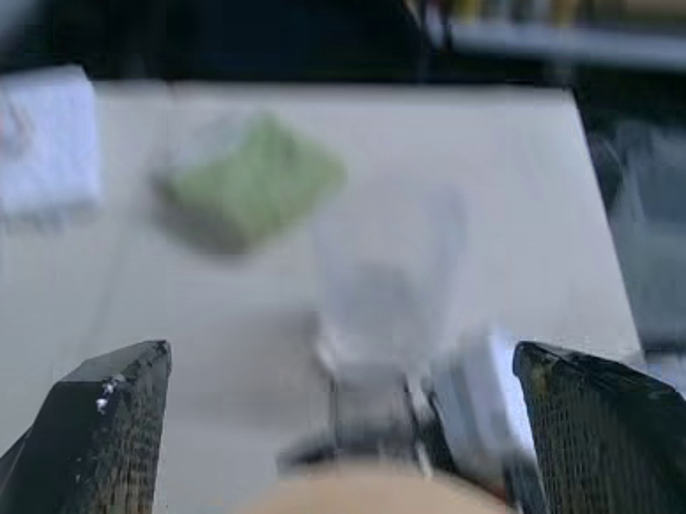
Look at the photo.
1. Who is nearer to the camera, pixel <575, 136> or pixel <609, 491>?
Pixel <609, 491>
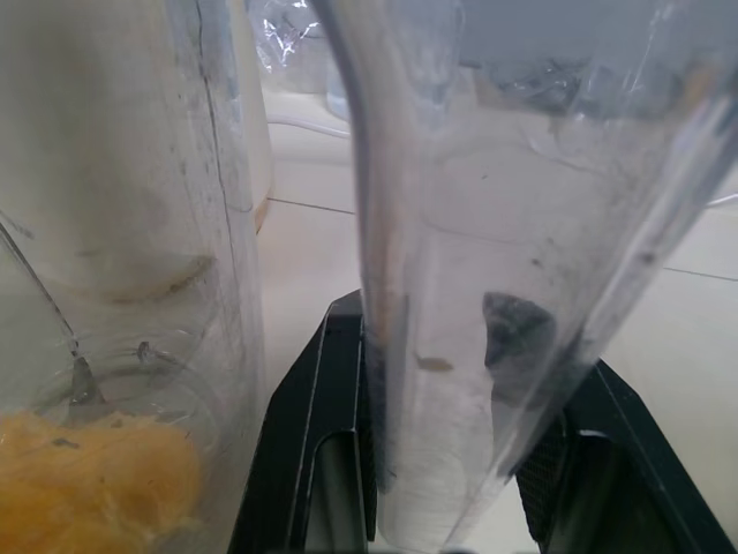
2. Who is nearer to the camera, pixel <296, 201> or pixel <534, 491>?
Pixel <534, 491>
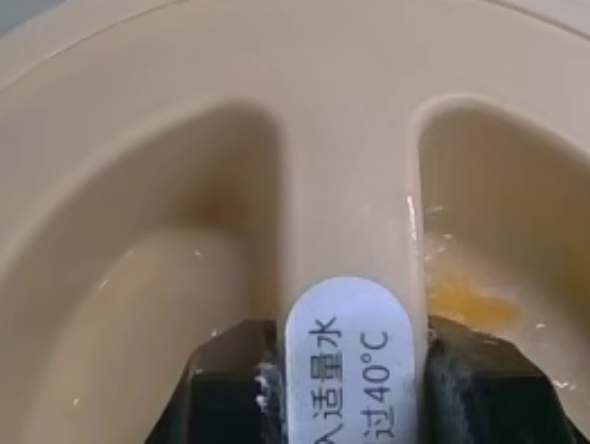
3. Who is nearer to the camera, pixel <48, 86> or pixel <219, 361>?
Pixel <219, 361>
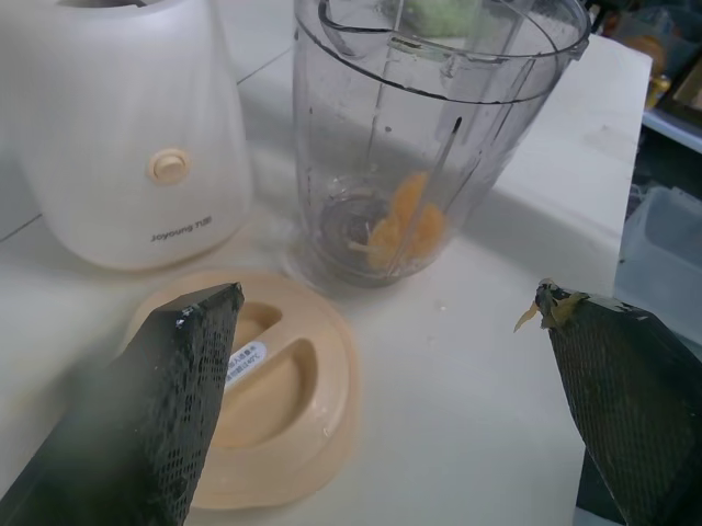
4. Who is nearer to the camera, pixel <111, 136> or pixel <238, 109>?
Pixel <111, 136>
